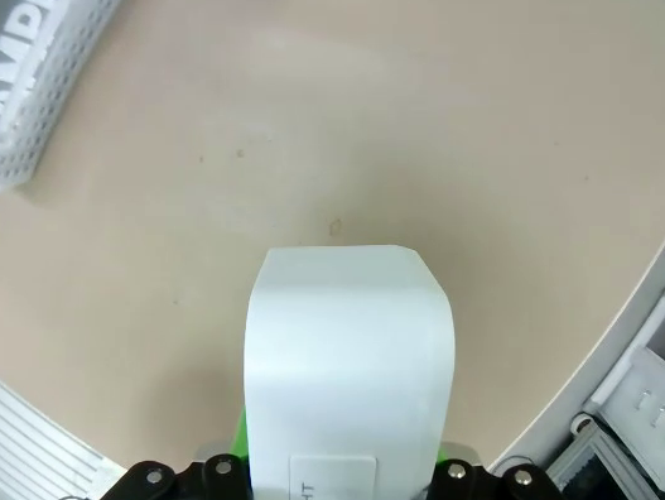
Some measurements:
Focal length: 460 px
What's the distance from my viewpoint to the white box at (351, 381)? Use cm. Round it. 9
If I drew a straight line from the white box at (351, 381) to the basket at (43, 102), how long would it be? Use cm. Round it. 28
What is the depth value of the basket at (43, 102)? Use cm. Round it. 25
